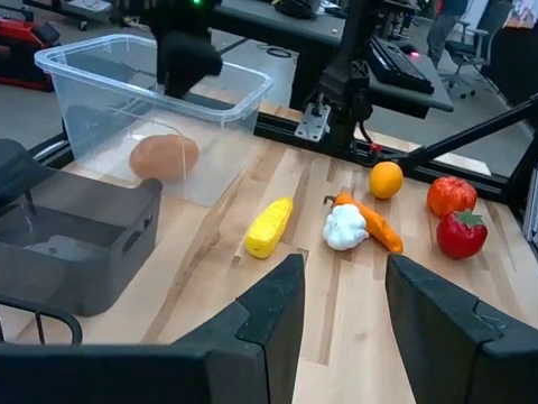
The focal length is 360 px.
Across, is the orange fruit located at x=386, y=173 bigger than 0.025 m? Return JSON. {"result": true}
